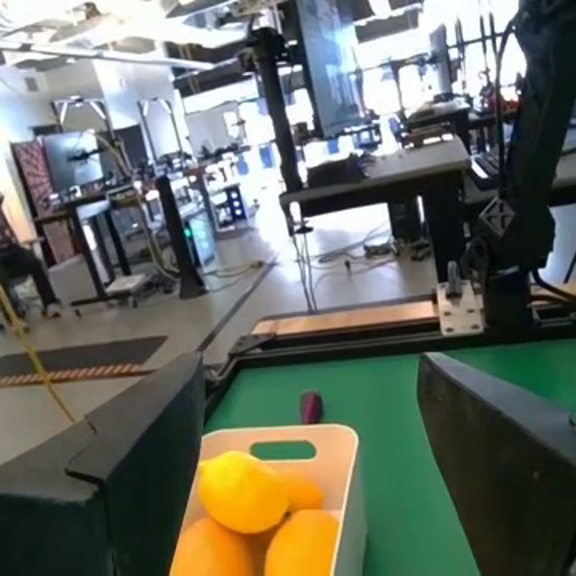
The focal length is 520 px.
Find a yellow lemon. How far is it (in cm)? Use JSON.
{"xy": [242, 493], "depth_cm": 34.8}
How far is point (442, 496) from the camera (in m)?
0.416
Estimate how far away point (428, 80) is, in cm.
382.0
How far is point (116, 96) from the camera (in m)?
4.776
